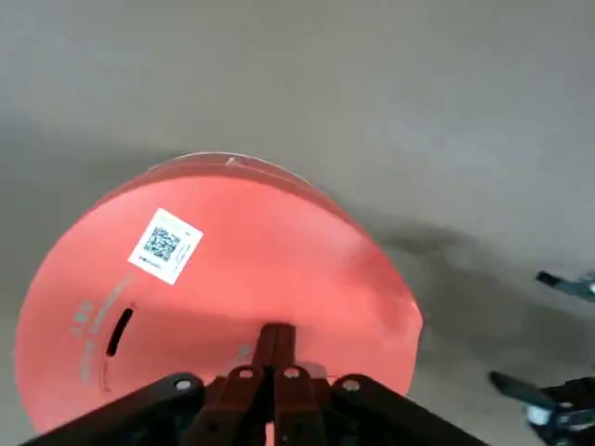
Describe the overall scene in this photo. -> A large, round, reddish object with a printed square sticker lies on a plain grey surface. Black mechanical parts with visible screws reach in from the bottom edge, and dark gripper-like parts show at the right edge.
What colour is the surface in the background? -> The background surface is grey.
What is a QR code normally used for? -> Being scanned to read stored information
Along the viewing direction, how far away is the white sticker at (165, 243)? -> 0.145 m
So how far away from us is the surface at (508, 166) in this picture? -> 0.351 m
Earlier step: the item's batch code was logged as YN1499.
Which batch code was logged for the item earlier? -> The batch code logged was YN1499.
